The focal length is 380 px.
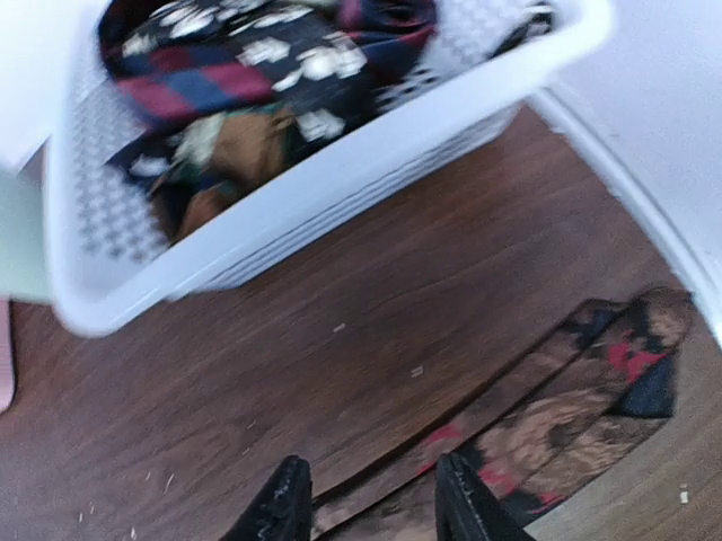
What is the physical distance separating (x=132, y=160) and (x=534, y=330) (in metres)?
0.245

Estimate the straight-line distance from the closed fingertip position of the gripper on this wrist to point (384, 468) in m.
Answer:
0.098

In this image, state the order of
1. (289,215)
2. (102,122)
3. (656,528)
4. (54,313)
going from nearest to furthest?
1. (289,215)
2. (656,528)
3. (102,122)
4. (54,313)

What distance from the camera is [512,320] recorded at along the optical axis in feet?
0.606

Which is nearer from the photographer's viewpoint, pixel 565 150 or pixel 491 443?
pixel 491 443

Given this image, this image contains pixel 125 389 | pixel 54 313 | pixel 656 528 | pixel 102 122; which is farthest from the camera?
pixel 54 313

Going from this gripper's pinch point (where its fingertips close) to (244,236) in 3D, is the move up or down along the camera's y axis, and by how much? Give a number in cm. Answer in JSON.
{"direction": "up", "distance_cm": 6.4}

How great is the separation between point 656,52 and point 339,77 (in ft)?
0.628

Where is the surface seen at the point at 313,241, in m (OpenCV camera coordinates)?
(-0.031, -0.015, 0.220)

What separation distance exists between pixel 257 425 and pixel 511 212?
0.605 ft

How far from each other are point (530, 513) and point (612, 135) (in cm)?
26.4

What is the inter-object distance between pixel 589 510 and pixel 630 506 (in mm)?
25

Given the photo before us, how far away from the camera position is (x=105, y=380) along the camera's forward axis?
0.751 feet

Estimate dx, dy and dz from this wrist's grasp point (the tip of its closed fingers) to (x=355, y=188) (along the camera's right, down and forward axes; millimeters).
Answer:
(-5, -77, 16)

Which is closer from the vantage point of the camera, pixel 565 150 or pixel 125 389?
pixel 565 150

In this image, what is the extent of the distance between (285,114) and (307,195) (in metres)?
0.130

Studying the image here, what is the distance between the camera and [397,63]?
20.0 cm

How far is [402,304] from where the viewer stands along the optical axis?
0.654 ft

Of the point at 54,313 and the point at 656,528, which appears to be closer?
the point at 656,528

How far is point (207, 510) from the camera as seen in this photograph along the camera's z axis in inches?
7.43

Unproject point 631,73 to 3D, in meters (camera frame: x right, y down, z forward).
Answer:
(0.174, -0.128, 0.188)

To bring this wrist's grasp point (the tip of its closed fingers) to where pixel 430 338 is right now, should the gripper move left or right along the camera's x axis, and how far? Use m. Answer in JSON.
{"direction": "right", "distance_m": 0.031}

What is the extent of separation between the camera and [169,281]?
0.112 metres

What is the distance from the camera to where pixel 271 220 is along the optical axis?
107 millimetres

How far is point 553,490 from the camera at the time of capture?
0.510ft

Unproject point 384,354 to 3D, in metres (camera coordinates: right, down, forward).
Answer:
(0.009, 0.045, 0.194)

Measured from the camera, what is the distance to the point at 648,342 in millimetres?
163
